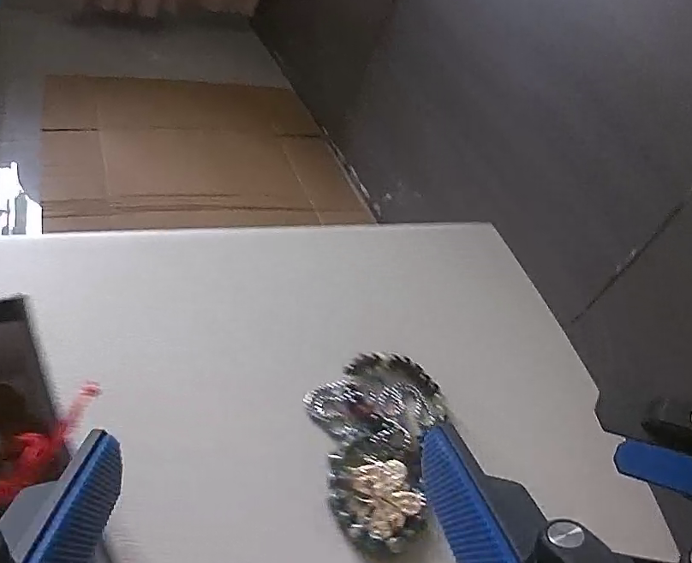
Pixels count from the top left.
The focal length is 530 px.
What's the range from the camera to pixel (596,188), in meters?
0.706 meters.
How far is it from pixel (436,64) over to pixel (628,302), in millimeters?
575 millimeters.
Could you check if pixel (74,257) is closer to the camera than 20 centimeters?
Nope.
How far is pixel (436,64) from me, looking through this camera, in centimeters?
96.0 centimeters.
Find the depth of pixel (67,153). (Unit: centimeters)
93.8 centimeters.
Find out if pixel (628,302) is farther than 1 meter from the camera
Nope.
